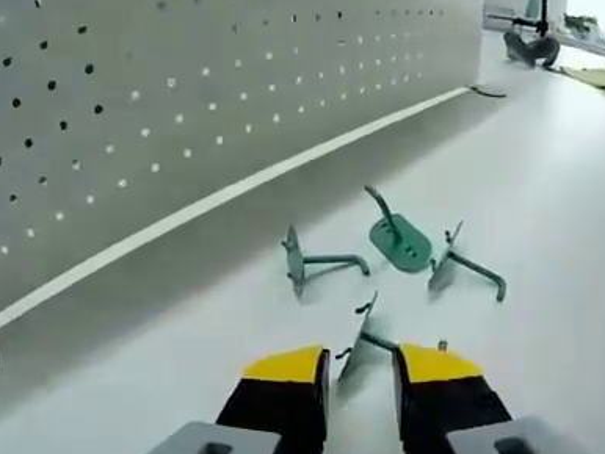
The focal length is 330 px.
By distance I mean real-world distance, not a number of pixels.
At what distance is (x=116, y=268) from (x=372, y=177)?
0.686 ft

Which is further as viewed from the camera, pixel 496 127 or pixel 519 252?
pixel 496 127

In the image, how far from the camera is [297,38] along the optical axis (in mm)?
231

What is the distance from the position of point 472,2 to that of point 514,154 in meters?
0.274

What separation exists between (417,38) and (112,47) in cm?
31.8

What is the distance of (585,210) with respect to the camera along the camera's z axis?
19.0 cm

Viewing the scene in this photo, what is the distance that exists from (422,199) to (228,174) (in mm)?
149

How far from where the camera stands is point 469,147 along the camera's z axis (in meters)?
0.289

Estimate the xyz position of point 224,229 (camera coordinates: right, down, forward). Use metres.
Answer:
(-0.055, 0.002, 0.231)

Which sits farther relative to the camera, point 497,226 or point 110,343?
point 497,226

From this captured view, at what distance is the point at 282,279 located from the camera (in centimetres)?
18.8

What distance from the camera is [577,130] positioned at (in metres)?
0.306

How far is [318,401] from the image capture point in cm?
8.0

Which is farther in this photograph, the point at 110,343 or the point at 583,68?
the point at 583,68

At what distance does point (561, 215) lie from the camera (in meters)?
0.192

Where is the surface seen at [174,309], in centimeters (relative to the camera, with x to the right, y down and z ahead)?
(-7.4, 4.8, 17.7)

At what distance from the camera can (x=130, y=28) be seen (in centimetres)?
15.4

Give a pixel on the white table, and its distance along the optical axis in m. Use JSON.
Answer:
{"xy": [599, 215], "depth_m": 0.183}

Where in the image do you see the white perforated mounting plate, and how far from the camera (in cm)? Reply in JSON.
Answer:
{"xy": [190, 13], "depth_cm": 17.2}
